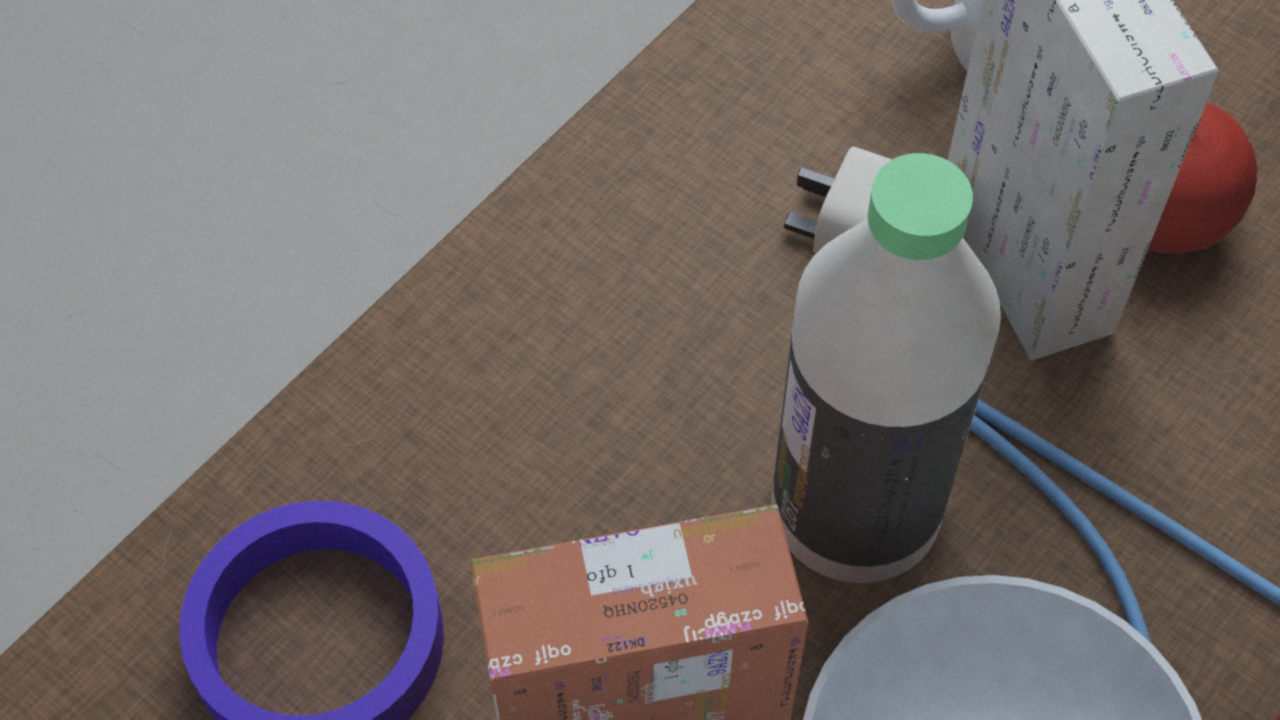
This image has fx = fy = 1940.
Of the bottle @ (884, 377) and pixel (1138, 309), nearest the camera position is the bottle @ (884, 377).
Seen from the camera, pixel (539, 41) lies at a depth of 6.8 feet.
Looking at the box @ (1074, 153) and pixel (380, 87), the one further back is pixel (380, 87).
The camera depth at pixel (167, 385) is 6.1 feet.
The camera sees pixel (248, 156) at a depth of 6.6 feet.
From where the picture was taken, pixel (110, 313) is about 6.3 feet away.
The distance from the camera to pixel (239, 175) is 6.5 feet.
